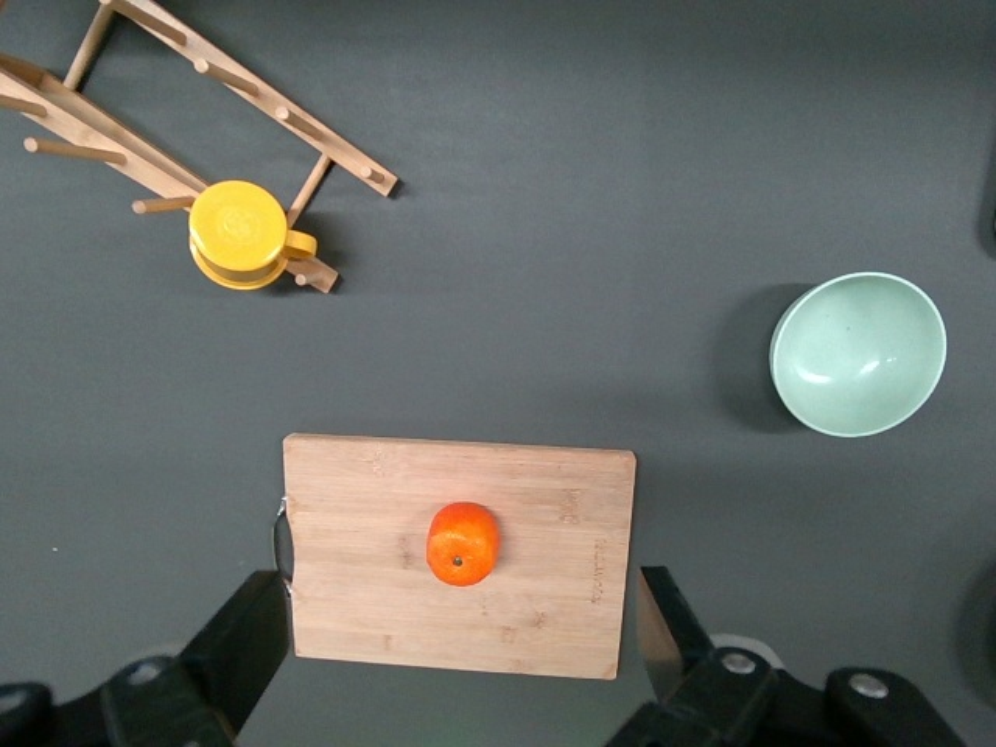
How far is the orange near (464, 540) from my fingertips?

14.3 in

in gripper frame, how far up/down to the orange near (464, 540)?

down 4.2 in

